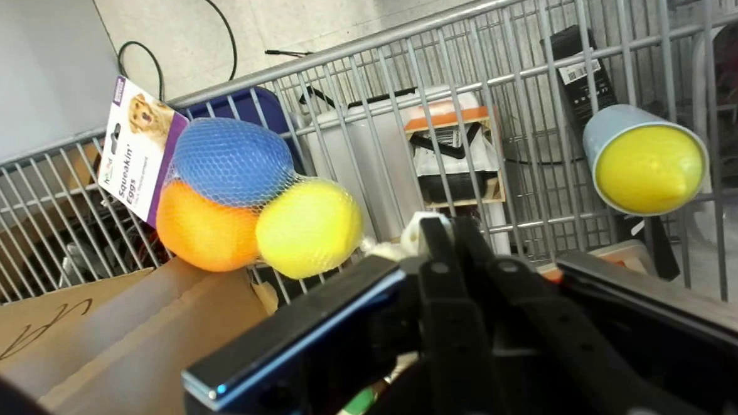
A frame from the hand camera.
[request] What's the camera's distance to point (99, 11)?
[reply] 1124 millimeters.
[request] Distance, point (425, 161) to point (106, 287)?
[reply] 449 millimeters.
[request] Does point (106, 287) appear deeper in the image than point (425, 161)? Write 1 for yes and 0 for no.
[reply] 0
[request] Measured from the camera, is point (165, 77) farther than point (651, 201)? Write 1 for yes and 0 for no.
[reply] 1
[request] Compute the depth of point (120, 2) in camera coordinates.
[reply] 1103 millimeters.
